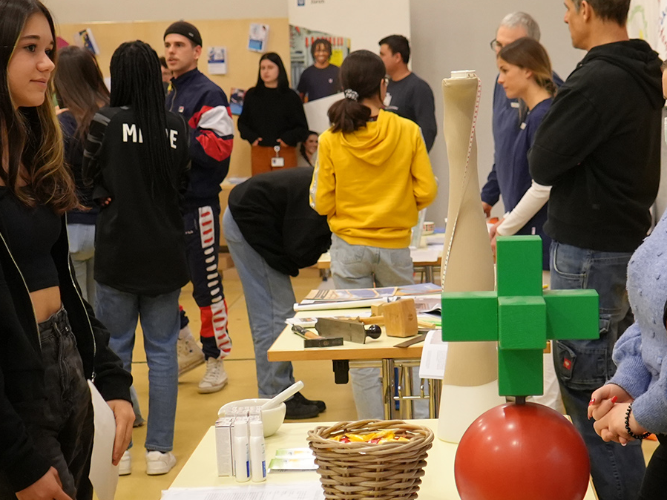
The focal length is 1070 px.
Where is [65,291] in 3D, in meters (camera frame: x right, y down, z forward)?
(-0.52, 0.08, 2.11)

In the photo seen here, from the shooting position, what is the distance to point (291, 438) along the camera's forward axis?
227 cm

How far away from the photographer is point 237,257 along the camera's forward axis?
4705 mm

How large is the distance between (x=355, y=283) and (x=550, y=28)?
18.4 ft

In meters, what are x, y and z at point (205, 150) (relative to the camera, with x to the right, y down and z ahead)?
(-0.58, -0.45, 4.96)

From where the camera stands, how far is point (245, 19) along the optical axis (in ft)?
30.4

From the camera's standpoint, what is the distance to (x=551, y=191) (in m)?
3.47

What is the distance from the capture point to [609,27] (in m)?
3.45

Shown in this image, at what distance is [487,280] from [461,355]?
158 millimetres

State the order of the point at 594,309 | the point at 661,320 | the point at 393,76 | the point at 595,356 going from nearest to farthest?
the point at 594,309 → the point at 661,320 → the point at 595,356 → the point at 393,76

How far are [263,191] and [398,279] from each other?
70cm

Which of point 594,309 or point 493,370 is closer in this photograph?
point 594,309

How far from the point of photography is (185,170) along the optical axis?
14.3 ft

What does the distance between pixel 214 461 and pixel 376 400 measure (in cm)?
225

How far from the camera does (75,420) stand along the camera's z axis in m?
2.02

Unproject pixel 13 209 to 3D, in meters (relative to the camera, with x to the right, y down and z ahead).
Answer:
(-0.57, -0.07, 1.93)

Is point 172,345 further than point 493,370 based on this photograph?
Yes

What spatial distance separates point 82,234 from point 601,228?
2.37 meters

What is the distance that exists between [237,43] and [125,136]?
5.30 m

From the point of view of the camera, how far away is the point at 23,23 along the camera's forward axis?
191 centimetres

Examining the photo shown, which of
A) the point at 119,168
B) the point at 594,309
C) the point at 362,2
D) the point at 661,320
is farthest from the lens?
the point at 362,2

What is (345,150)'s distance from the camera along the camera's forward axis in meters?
4.22

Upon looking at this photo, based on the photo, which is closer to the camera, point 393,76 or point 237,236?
point 237,236
